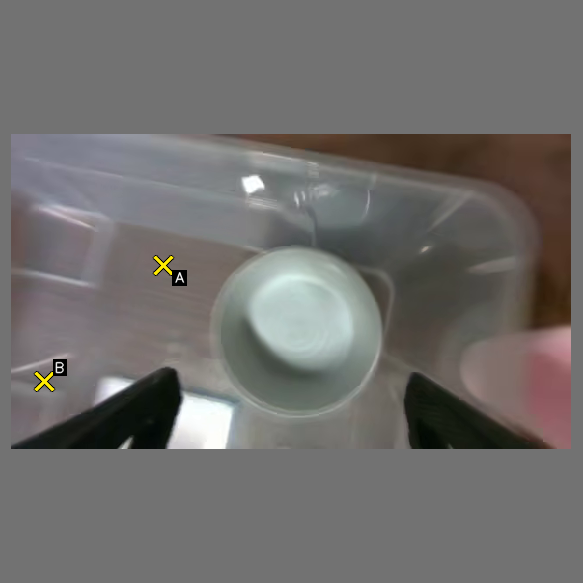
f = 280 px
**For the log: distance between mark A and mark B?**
Approx. 0.150 m

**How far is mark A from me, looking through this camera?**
Approx. 0.265 m

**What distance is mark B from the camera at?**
Approx. 0.256 m

